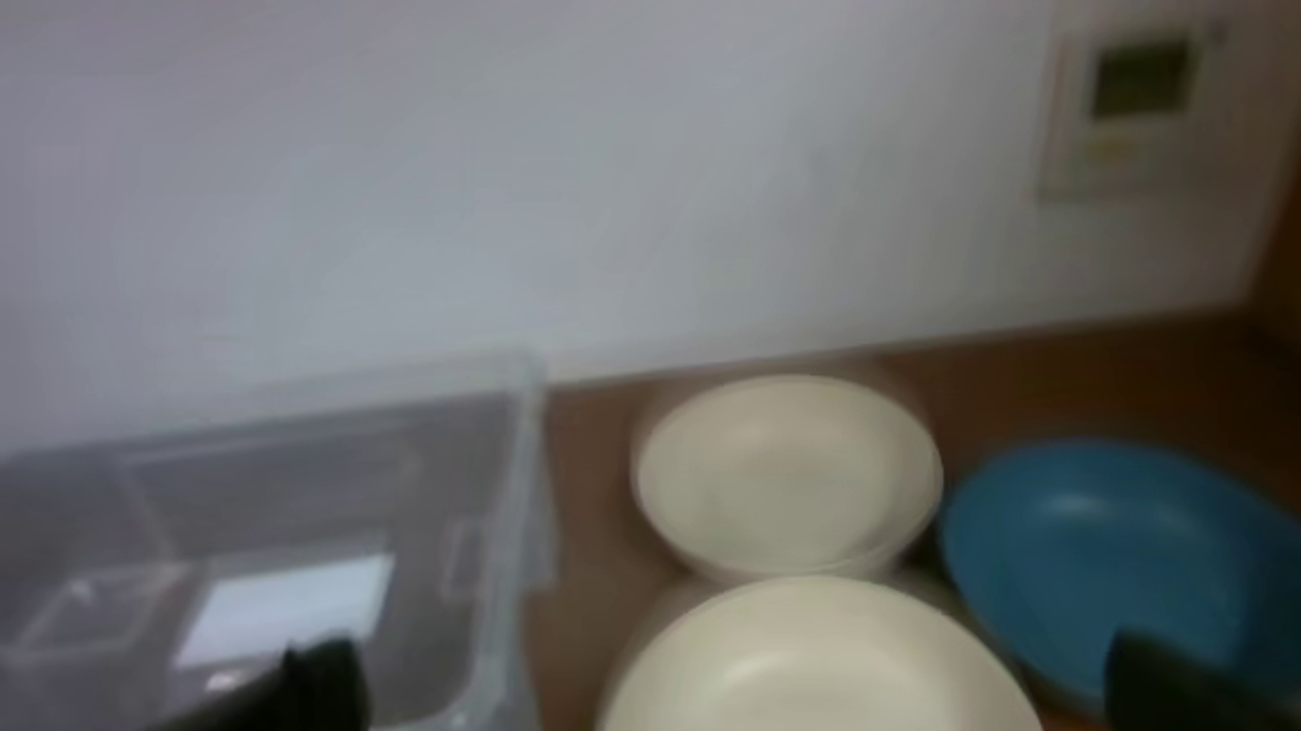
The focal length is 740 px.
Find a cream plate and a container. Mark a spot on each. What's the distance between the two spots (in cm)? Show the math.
Cream plate: pixel (811, 702), depth ≈ 39.3 cm
Container: pixel (340, 510), depth ≈ 52.4 cm
Offset across the image ≈ 33.1 cm
Depth offset = 52.4 − 39.3 = 13.1 cm
Total distance = √(offset across the image² + depth offset²) = √(33.1² + 13.1²) = 35.6 cm
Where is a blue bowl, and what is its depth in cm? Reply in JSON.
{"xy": [1103, 539], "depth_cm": 45.9}
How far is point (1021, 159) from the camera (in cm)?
59.2
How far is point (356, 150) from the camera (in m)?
0.547
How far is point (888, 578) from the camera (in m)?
0.455
